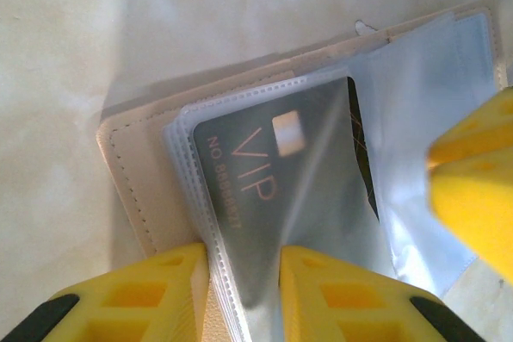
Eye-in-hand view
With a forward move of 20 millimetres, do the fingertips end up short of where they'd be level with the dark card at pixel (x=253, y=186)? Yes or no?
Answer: No
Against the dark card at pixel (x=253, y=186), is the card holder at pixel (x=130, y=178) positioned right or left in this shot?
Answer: Left
